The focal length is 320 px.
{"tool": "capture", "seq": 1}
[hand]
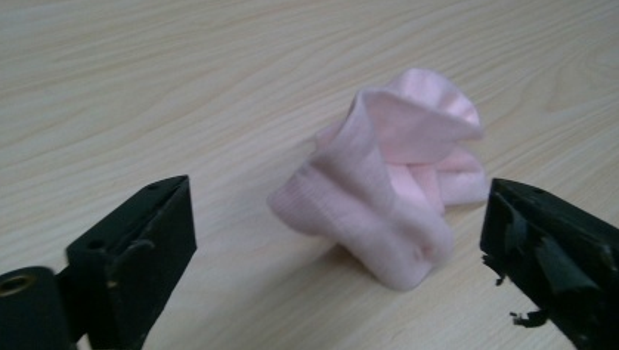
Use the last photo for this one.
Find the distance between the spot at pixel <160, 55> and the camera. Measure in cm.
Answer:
22 cm
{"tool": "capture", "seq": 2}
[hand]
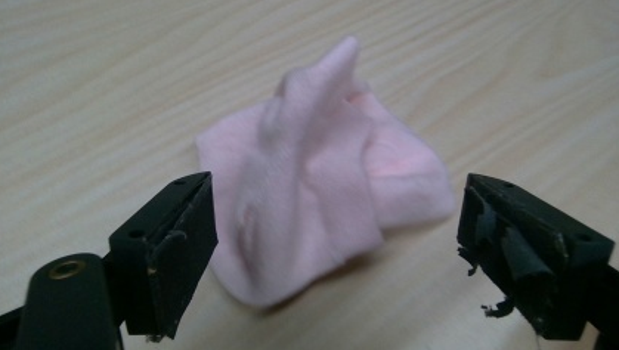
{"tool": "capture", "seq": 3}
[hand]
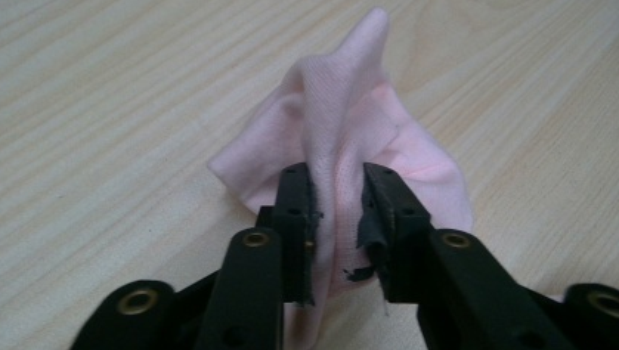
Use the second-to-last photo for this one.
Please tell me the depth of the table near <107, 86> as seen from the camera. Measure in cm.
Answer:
15 cm
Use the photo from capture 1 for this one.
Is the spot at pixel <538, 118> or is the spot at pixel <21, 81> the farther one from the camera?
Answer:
the spot at pixel <538, 118>
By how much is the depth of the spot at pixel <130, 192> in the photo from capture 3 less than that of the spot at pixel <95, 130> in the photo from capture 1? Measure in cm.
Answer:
7 cm
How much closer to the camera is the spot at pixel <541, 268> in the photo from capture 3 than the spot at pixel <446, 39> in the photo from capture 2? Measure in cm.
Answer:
7 cm
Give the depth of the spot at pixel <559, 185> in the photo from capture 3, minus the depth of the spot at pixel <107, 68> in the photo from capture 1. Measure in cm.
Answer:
-7 cm
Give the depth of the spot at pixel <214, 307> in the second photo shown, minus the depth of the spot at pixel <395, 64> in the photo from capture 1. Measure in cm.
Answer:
-13 cm
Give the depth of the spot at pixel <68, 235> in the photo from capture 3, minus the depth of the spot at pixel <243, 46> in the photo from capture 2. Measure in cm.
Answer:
-6 cm
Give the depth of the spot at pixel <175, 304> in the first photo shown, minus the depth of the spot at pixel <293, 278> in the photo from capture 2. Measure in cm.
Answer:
3 cm
